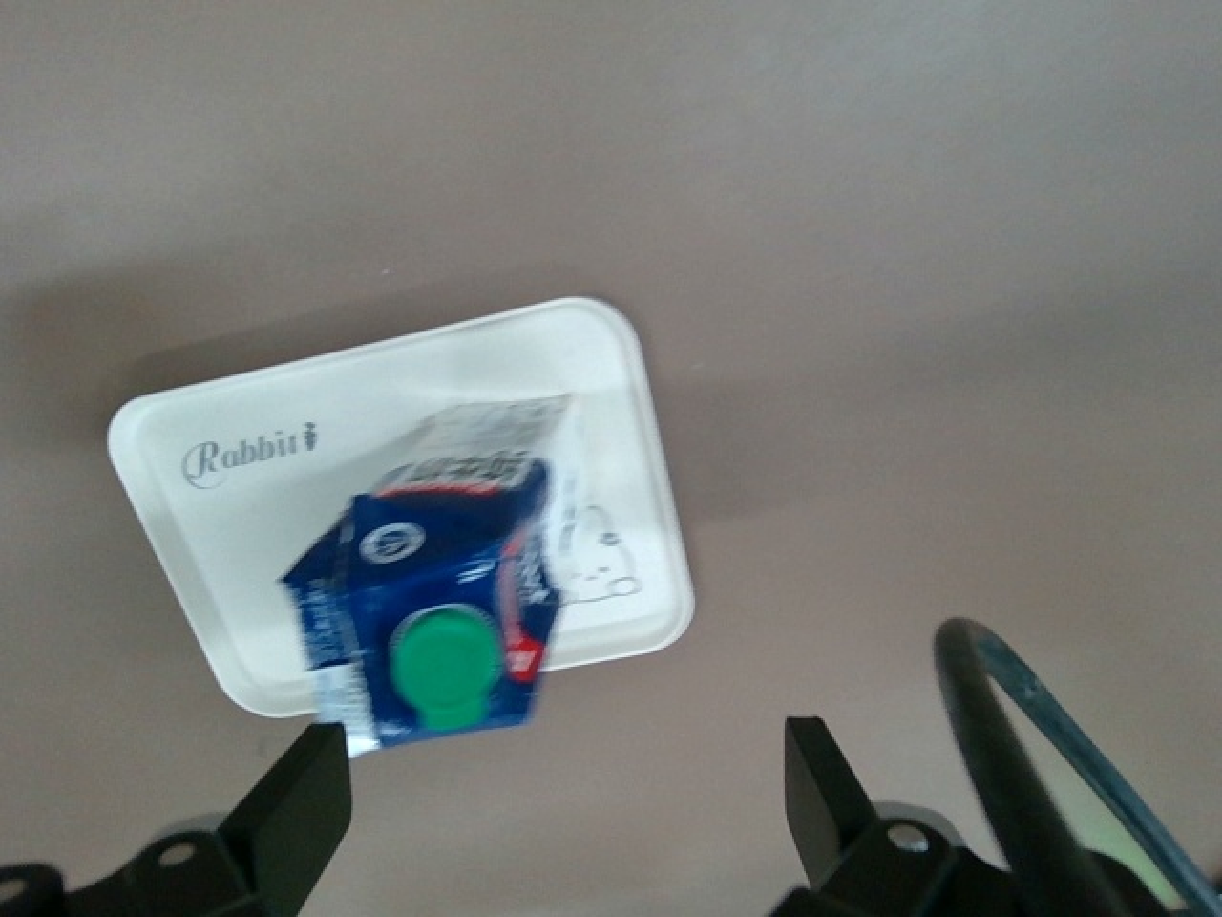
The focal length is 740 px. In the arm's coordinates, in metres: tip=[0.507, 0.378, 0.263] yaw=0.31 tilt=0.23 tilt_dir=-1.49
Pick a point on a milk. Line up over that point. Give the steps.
Milk: at (430, 595)
Spot straight below the gripper: (614, 411)
Gap right in the picture ≈ -0.045 m
Gap up in the picture ≈ 0.005 m, ignoring height (the point only appears below the landing spot because of the viewpoint)
Picture right, in the arm's axes = (cos(yaw), sin(yaw)) = (cos(0.31), sin(0.31)) = (0.952, 0.305)
Picture up, in the arm's axes = (-sin(yaw), cos(yaw)) = (-0.305, 0.952)
Move = gap right × picture right + gap up × picture up = -0.045 × (0.952, 0.305) + 0.005 × (-0.305, 0.952) = (-0.044, -0.009) m
Target = tip + move = (0.507, 0.378) + (-0.044, -0.009) = (0.463, 0.369) m
Length of the move = √((-0.044)² + (-0.009)²) = 0.045 m
Lined up before moving (within 0.02 m)? 0.045 ≥ 0.02, so no
